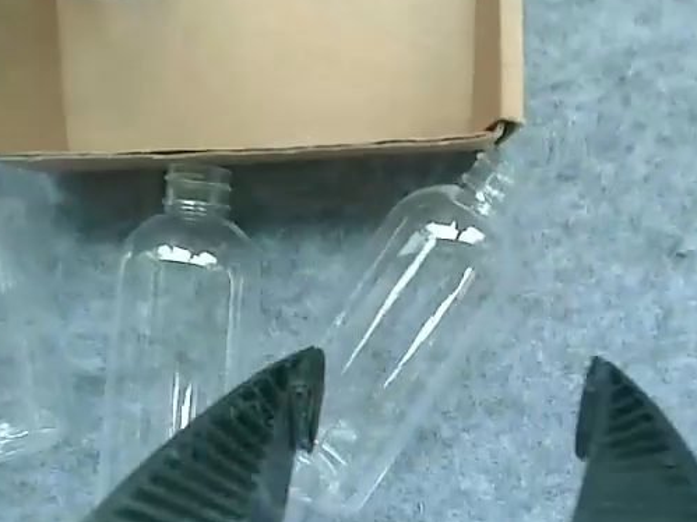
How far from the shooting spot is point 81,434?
0.219 metres

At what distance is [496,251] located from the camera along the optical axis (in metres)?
0.198

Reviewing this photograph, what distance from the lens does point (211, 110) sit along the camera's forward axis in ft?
0.685

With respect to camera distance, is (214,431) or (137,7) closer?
(214,431)

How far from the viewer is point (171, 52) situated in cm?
21.1

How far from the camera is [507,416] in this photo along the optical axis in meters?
0.199

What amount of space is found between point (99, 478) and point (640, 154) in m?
0.206

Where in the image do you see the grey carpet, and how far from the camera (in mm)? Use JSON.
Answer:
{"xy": [671, 194], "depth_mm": 190}

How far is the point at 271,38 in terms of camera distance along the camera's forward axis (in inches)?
8.11

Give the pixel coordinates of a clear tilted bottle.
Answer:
(407, 318)

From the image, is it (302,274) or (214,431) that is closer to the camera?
(214,431)

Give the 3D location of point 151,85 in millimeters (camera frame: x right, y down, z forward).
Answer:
(-65, -58, 212)

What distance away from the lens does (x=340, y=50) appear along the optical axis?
20.3 centimetres

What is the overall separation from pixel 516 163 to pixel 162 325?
5.01 inches

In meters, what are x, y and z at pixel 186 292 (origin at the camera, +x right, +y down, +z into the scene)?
(-0.054, 0.010, 0.213)

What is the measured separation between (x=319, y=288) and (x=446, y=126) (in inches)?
2.61

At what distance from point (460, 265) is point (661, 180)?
0.067 m

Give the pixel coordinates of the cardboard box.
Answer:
[238,141]

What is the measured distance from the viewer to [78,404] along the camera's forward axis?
21.8 centimetres
